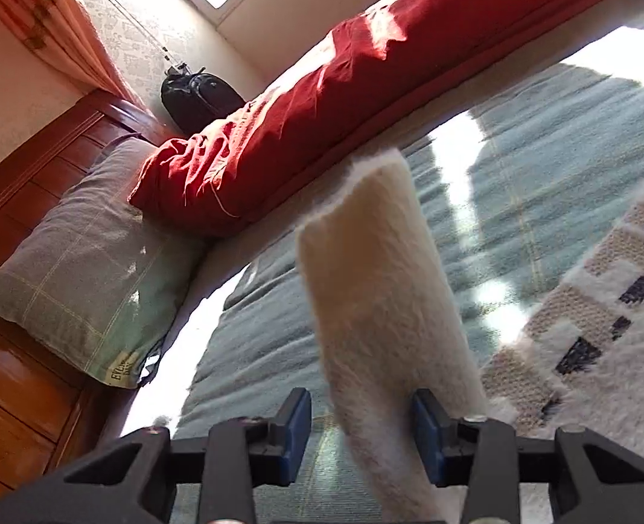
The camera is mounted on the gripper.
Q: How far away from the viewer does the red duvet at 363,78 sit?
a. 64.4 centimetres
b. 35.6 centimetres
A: a
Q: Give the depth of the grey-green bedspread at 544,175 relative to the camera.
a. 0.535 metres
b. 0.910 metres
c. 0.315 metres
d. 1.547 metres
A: c
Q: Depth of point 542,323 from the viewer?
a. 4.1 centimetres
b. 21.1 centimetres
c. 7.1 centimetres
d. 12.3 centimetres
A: b
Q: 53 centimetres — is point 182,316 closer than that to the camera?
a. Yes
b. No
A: b
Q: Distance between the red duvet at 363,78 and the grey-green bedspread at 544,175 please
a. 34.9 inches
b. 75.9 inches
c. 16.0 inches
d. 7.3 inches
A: c
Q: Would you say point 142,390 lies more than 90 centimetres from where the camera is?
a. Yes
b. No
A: b
